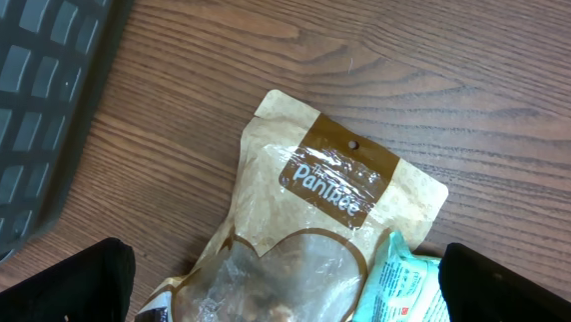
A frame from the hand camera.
The way the teal packet located at (400, 298) must go, vertically in the frame, to land at the brown Panitee snack pouch located at (327, 191) is up.
The gripper lines up with the teal packet located at (400, 298) by moving to the right.
In image coordinates, the gripper lies on the following side of the brown Panitee snack pouch located at (327, 191): left.
